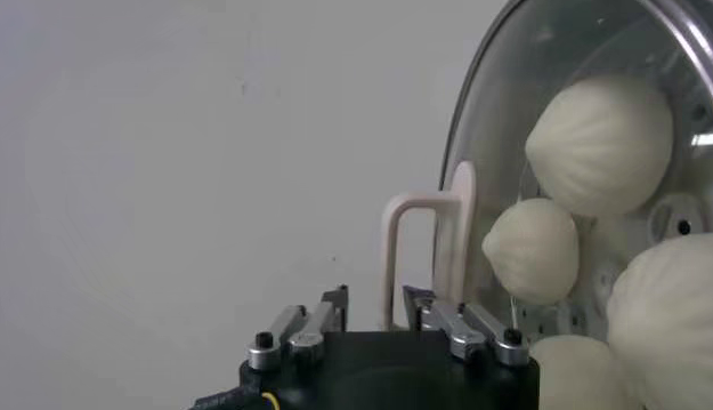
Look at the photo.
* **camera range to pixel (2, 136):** 50.0 cm
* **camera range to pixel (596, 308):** 23.1 cm
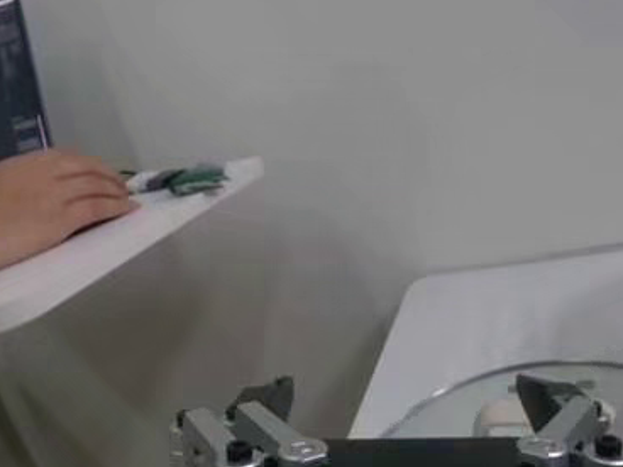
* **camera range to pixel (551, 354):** 46.7 cm
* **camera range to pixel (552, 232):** 63.9 cm
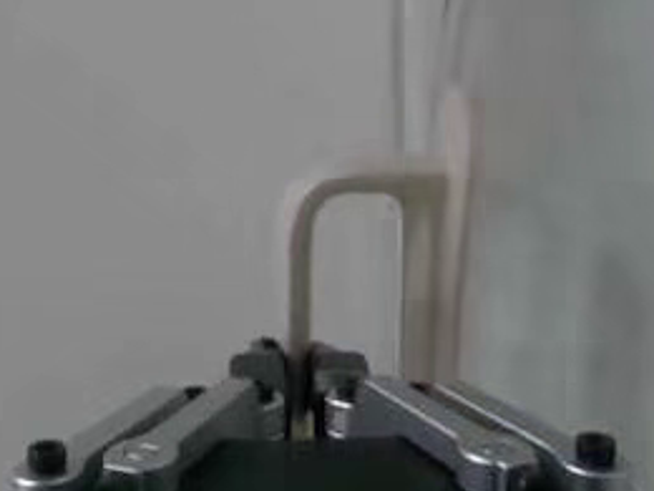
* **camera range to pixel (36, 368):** 60.5 cm
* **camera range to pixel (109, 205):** 58.4 cm
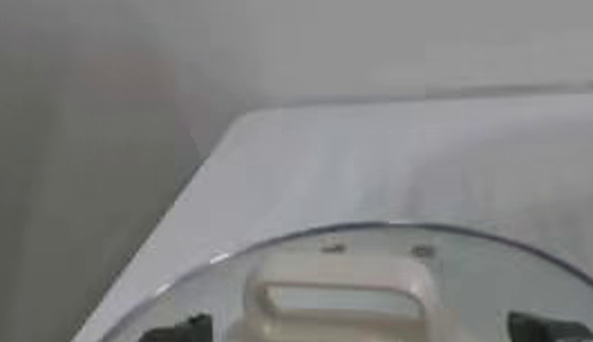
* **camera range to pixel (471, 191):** 49.5 cm
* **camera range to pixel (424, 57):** 65.0 cm
